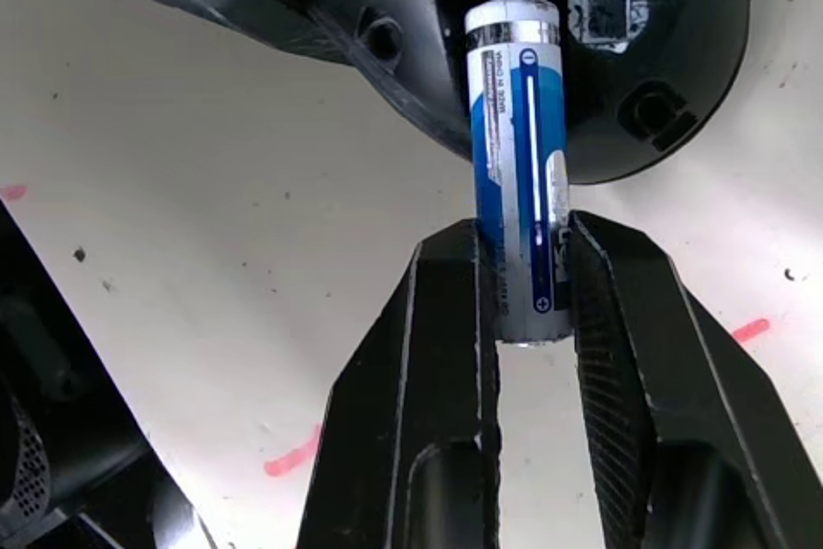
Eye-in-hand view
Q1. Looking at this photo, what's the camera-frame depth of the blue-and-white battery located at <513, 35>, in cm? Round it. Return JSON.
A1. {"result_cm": 9}

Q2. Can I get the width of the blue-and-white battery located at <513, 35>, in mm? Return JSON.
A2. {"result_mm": 12}

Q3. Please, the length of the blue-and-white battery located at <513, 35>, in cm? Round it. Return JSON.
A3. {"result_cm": 5}

